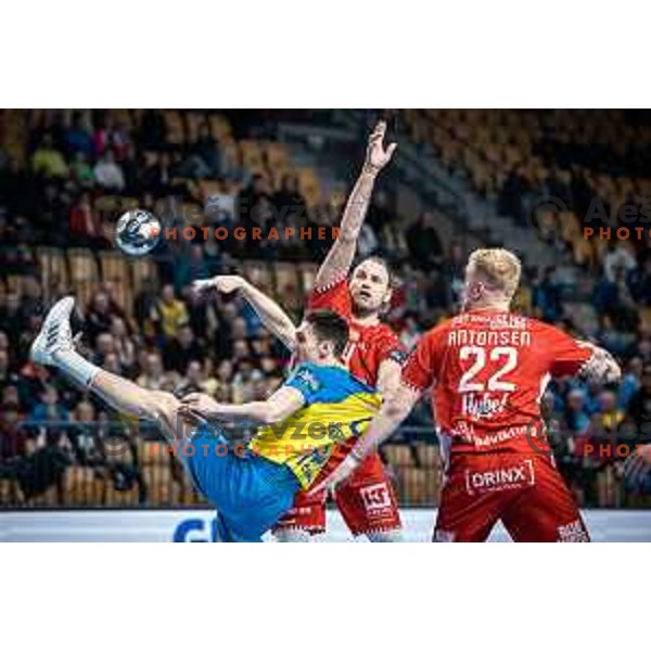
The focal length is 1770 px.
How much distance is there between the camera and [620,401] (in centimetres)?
1222

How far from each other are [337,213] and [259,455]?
69.2 inches

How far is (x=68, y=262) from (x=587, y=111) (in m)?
3.68

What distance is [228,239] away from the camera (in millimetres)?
11875

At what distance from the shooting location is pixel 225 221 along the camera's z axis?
1201 centimetres

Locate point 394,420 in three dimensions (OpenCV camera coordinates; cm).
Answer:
(43, 60, 1116)

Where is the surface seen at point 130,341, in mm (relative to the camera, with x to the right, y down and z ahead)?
(-1340, 108, 12195)

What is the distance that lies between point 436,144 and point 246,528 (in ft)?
10.3

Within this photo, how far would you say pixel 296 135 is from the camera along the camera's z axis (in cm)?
1238

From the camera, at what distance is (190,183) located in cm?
1225

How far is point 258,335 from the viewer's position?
11.7 meters

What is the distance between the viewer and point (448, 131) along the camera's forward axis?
12320 millimetres

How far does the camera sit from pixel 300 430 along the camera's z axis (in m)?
10.9

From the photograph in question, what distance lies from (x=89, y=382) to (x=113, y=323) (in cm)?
92

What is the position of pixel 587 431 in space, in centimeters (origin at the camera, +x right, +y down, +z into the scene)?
(182, 73, 1230)

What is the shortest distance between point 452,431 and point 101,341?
2.57m

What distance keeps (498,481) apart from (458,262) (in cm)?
196

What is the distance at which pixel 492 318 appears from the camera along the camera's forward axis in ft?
35.9
